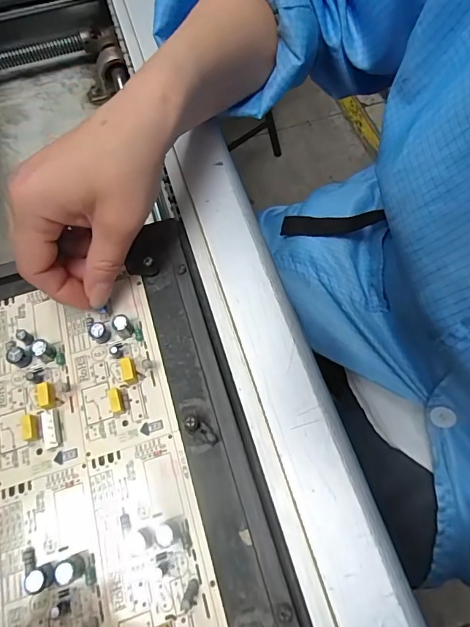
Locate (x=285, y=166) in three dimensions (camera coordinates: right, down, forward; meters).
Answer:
(0.151, -0.447, 1.243)

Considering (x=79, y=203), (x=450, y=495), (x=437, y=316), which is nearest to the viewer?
(x=79, y=203)

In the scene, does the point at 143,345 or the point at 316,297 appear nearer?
the point at 143,345

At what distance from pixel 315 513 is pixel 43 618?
5.37 inches

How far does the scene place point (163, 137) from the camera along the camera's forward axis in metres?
0.22

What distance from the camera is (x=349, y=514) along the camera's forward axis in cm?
22.5

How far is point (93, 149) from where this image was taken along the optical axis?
20.5 centimetres

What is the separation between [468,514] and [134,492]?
0.32m

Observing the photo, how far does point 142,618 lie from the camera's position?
0.725 feet

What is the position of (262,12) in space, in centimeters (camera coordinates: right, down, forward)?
(1.8, -20.5, 26.4)

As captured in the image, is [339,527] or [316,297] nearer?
[339,527]

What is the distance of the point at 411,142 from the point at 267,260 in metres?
0.11

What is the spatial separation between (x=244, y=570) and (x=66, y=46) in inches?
20.61

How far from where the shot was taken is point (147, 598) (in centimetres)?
22.4

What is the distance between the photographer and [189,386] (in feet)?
0.84

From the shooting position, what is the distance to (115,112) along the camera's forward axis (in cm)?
20.7

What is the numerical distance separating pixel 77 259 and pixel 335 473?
0.18m

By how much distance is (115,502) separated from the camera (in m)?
0.24

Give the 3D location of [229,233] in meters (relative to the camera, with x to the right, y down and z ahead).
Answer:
(-0.004, -0.054, 0.277)

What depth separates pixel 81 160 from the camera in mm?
203

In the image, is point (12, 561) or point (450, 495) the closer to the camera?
point (12, 561)

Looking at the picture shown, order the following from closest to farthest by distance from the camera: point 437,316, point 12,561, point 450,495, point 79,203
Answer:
point 79,203, point 12,561, point 437,316, point 450,495

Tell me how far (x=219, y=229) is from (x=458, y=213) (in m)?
0.14
